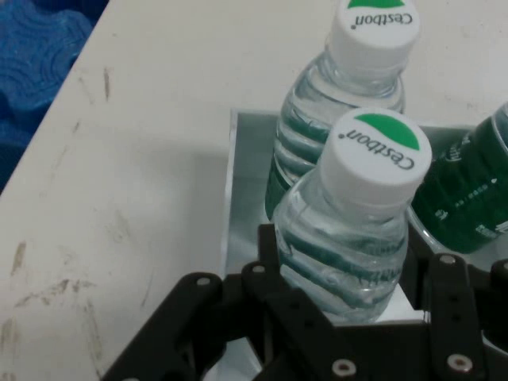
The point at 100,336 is 0.000 meters above the table.
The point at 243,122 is 0.074 meters above the table.
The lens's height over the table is 0.313 meters.
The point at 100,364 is 0.000 meters above the table.
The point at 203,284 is 0.177 meters above the table.
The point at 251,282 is 0.180 meters above the table.
